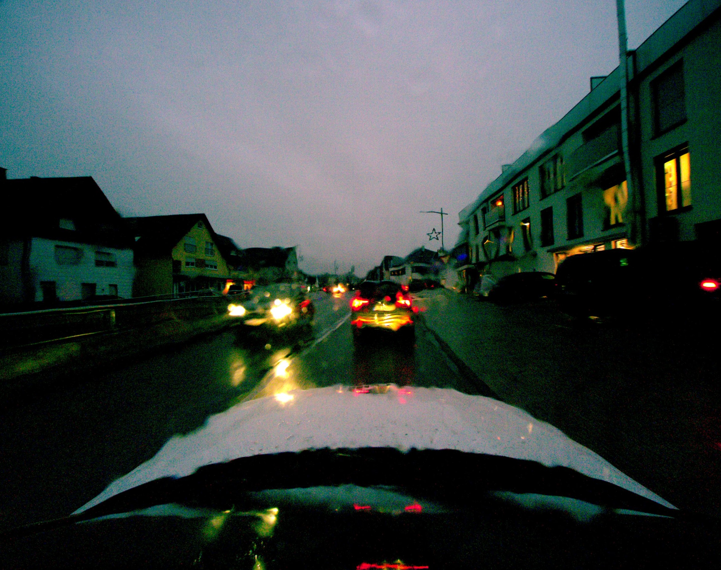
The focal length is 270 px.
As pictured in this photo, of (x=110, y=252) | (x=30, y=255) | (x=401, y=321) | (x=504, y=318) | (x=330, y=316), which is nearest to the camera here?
(x=401, y=321)

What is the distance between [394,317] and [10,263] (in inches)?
1272

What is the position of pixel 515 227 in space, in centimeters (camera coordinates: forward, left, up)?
(2210, -1224, 453)

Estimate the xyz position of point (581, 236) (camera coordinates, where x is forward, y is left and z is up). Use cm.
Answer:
(1495, -1199, 259)

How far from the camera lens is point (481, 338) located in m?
6.91

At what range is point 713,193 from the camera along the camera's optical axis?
9.07 m

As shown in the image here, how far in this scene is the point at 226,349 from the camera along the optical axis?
6647mm

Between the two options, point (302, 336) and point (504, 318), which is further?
point (504, 318)

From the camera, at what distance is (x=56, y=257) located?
2297cm

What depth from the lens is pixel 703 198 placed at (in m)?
9.35

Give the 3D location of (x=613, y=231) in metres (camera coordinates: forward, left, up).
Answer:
(12.95, -11.90, 2.48)

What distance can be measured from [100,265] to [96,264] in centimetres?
49

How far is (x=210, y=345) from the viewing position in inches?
283

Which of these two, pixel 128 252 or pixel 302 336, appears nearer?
pixel 302 336

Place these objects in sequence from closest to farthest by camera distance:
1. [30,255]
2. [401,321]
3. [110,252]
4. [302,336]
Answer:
[401,321] → [302,336] → [30,255] → [110,252]

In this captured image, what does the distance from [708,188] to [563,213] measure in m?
7.23

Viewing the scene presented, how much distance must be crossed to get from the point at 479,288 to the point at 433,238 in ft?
34.4

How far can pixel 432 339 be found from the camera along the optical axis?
23.8ft

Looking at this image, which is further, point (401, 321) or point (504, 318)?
point (504, 318)

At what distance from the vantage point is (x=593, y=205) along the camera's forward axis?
46.3 feet

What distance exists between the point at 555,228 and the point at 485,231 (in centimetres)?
1109

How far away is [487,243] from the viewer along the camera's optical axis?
93.2 ft

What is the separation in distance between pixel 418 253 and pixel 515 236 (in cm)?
5641
